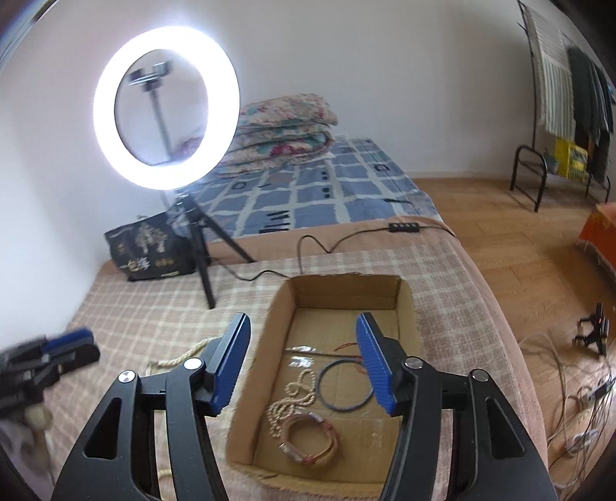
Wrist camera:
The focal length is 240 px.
Check: the spot at (338,238) nearer than 27 centimeters to camera?
Answer:
no
So how far away from us is the spot at (245,430) in this picture, in cm? Tell me briefly.
Answer:
Seen from the camera, the spot at (245,430) lies at a depth of 19.0 centimeters.
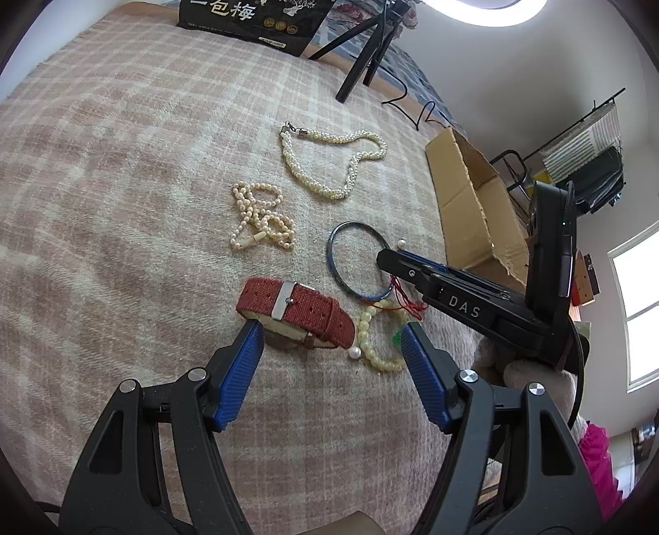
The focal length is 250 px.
Check: the spot at (533,374) nearer than 20 centimeters to camera?
Answer:
yes
So how far away from us is the spot at (426,109) in this picture, in cm? Tell me briefly.
Answer:
Seen from the camera, the spot at (426,109) lies at a depth of 52.3 centimeters.
